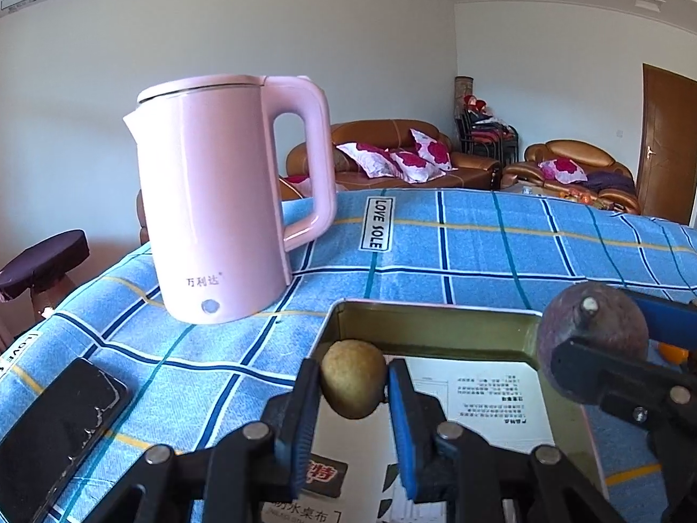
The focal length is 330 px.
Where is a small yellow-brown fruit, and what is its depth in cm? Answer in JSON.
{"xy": [351, 365], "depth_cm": 10.8}
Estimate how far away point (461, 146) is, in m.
3.749
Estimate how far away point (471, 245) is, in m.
0.357
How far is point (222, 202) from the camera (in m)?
0.248
